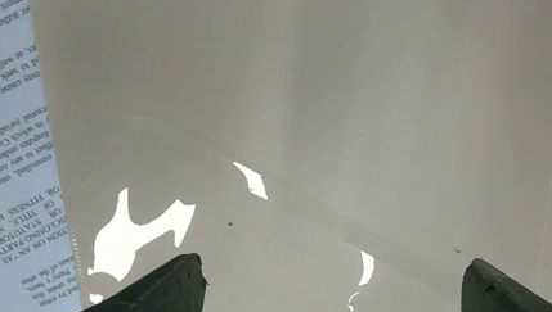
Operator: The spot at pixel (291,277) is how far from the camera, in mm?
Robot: Approximately 267 millimeters.
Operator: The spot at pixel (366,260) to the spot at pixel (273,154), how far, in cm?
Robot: It's about 7.2 centimeters.
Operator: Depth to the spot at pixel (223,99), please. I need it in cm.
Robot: It's roughly 24.1 centimeters from the lens.
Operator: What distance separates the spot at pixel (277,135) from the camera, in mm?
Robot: 248 millimeters or so.
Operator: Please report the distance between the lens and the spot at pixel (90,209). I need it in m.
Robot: Maybe 0.245 meters.
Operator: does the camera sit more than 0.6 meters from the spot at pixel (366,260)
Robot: No
